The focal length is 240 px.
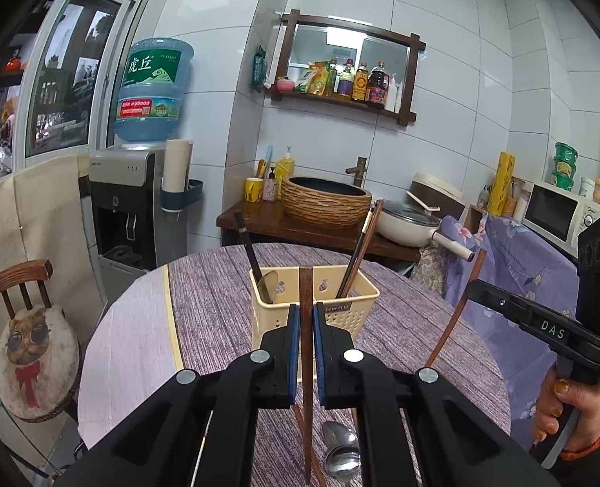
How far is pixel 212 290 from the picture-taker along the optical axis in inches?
17.94

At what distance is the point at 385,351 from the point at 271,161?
1.080m

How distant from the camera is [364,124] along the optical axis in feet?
3.589

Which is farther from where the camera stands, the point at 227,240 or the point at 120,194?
the point at 227,240

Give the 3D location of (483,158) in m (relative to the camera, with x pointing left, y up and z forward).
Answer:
(-1.091, 0.514, 1.059)

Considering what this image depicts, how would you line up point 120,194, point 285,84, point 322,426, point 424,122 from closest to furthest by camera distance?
point 322,426 < point 120,194 < point 285,84 < point 424,122

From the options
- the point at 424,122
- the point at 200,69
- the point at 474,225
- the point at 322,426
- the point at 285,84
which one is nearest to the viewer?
the point at 322,426

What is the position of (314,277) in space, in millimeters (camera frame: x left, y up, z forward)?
(-19, -45, 316)

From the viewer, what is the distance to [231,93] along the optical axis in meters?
0.739

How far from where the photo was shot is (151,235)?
0.706 meters

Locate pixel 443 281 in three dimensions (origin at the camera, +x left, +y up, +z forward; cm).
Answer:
(-56.3, -14.7, 81.5)

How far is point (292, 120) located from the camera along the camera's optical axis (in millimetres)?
1122

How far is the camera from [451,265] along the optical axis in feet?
2.568

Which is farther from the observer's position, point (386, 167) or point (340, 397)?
point (386, 167)

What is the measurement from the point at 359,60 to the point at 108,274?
1537 mm

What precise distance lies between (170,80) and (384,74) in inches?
36.61

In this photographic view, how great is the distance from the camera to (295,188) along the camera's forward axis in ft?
2.850

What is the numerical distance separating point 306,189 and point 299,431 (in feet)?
2.440

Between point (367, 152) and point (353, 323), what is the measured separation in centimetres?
108.2

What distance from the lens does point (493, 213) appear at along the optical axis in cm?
96.8

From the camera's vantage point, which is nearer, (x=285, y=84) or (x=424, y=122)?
(x=285, y=84)

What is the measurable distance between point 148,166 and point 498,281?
1.461m

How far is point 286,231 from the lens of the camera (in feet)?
2.796
